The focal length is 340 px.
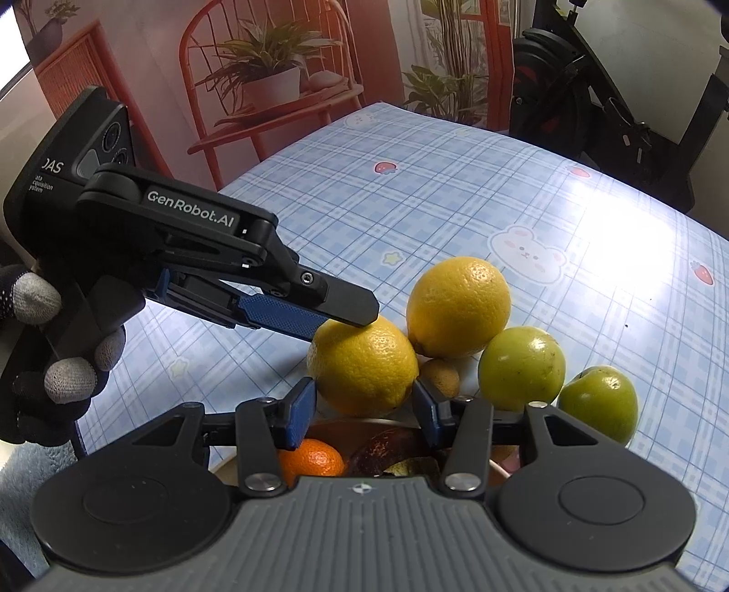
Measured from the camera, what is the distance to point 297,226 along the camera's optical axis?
31.4 centimetres

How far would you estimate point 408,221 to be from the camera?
28.7 cm

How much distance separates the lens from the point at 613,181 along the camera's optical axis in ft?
0.93

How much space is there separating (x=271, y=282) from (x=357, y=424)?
0.239ft

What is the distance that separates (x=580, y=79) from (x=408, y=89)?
0.54 m

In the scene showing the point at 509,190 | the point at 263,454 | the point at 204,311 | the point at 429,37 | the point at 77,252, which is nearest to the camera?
the point at 263,454

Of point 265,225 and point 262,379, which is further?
point 262,379

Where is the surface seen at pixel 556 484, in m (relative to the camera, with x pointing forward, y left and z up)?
(0.050, -0.037, -0.035)

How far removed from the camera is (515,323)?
20.2 centimetres

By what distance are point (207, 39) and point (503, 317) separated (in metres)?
0.78

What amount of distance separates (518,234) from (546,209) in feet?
0.16

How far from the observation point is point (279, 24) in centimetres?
54.6

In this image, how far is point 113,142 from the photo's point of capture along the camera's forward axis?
136mm

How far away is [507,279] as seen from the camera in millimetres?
226

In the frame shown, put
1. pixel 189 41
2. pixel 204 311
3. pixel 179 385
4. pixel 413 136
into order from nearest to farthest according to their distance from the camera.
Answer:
pixel 204 311
pixel 179 385
pixel 413 136
pixel 189 41

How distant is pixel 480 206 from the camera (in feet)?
0.93

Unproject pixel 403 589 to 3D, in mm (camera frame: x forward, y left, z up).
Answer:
(33, -6, -39)

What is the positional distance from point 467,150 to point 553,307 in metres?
0.24

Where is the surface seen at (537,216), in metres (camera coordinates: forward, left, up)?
(0.263, -0.154, 0.073)

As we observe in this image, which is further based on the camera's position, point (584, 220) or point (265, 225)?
point (584, 220)

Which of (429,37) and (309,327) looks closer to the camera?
(309,327)

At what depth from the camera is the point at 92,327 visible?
0.12m

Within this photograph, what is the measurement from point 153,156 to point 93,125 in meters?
0.68
